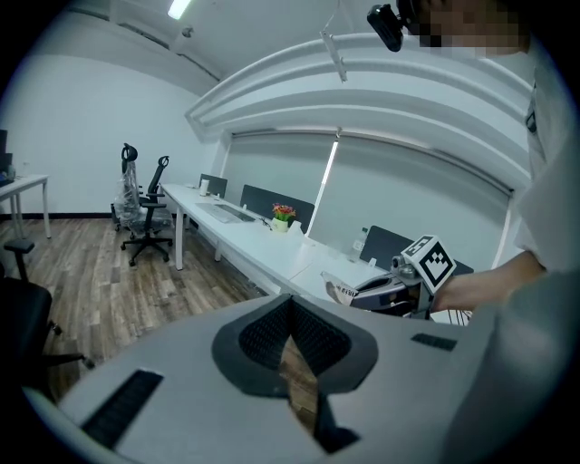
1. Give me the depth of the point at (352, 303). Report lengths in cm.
Roughly 20.5 centimeters from the viewpoint.
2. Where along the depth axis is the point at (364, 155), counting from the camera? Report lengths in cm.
I'd say 102.5 centimeters.
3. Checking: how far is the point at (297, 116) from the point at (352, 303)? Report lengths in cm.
Straight line: 162.4 centimeters.
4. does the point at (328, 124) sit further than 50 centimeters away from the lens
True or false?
true
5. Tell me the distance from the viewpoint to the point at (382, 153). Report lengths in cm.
The point at (382, 153) sits about 94.4 centimeters away.
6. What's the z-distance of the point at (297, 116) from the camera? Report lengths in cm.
Its depth is about 118.3 centimeters.
